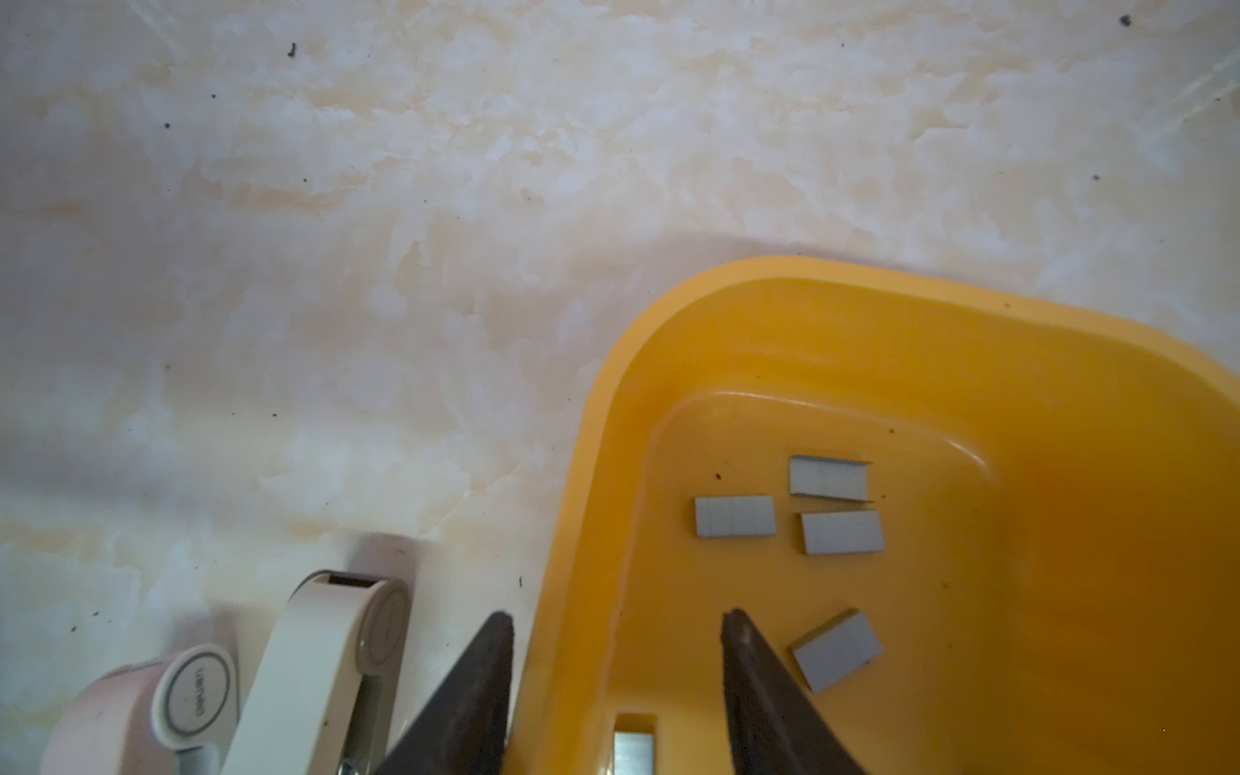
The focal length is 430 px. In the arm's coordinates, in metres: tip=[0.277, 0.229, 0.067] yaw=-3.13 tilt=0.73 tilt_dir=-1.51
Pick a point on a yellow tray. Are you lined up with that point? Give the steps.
Yellow tray: at (872, 281)
Spot straight below the gripper: (618, 594)
Error right in the picture ~ 0.064 m
Error up in the picture ~ 0.074 m
Picture right, in the arm's axes = (cos(yaw), sin(yaw)) = (cos(-3.13), sin(-3.13)) = (-1.000, -0.012)
Picture up, in the arm's axes = (-sin(yaw), cos(yaw)) = (0.012, -1.000)
Move = error right * picture right + error up * picture up = 0.064 * (-1.000, -0.012) + 0.074 * (0.012, -1.000) = (-0.063, -0.075) m
Goal = tip + move = (0.277, 0.229) + (-0.063, -0.075) = (0.214, 0.154) m
Distance to move = sqrt((-0.063)**2 + (-0.075)**2) = 0.098 m
Lined up (within 0.02 m)? 0.098 >= 0.02, so no
